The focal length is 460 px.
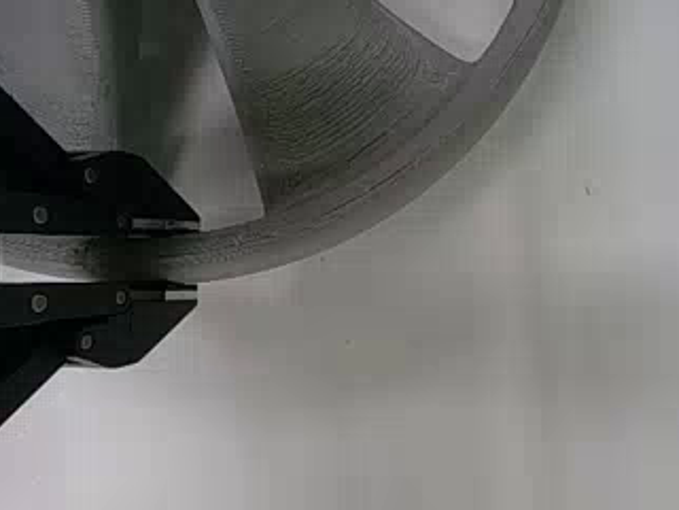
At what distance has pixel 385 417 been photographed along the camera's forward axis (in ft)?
0.62

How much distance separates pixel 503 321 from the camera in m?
0.18

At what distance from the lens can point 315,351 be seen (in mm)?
192

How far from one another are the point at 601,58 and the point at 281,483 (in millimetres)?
224

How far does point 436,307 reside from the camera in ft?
0.61

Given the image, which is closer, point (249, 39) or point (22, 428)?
point (249, 39)

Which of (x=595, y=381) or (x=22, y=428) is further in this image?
(x=22, y=428)

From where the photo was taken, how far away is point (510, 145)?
0.609 feet

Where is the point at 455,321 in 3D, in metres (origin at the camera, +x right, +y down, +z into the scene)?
(0.048, 0.028, 0.186)

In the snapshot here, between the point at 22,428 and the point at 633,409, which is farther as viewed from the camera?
the point at 22,428

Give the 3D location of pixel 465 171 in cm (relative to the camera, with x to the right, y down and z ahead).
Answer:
(5.3, -3.5, 18.7)

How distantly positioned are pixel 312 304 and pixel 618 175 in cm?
13.9

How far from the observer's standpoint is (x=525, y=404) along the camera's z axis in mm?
184

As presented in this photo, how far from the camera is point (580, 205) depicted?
182 millimetres

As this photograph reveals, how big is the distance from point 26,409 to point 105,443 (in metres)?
0.04

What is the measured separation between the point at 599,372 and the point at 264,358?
0.14 meters

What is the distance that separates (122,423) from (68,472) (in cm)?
3.1

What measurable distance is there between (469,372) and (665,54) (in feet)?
0.52

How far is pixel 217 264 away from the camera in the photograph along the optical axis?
0.14m

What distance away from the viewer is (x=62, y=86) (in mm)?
180

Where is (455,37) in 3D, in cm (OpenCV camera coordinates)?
(4.9, -9.2, 18.9)
